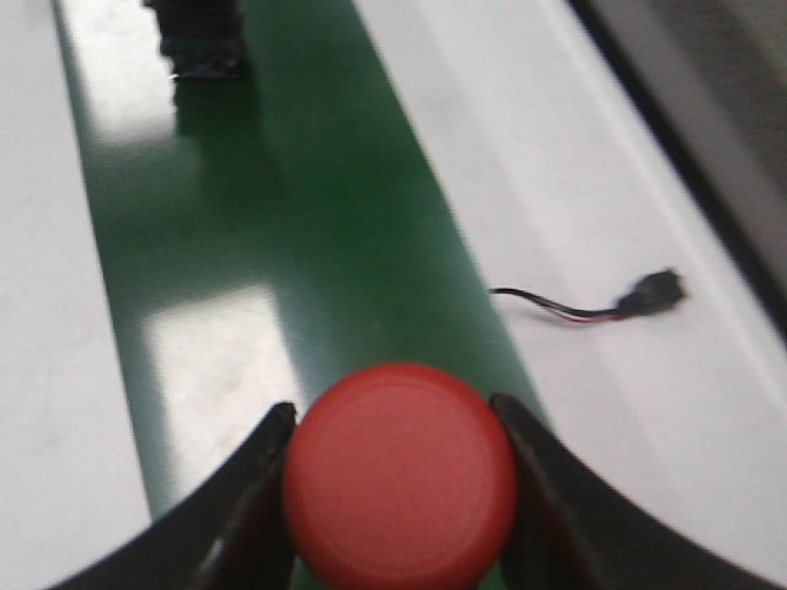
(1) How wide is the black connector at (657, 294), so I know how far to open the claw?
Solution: About 0.020 meters
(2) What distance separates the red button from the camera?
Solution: About 0.088 meters
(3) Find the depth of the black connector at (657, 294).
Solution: About 0.329 meters
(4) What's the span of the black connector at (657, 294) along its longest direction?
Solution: About 0.036 meters
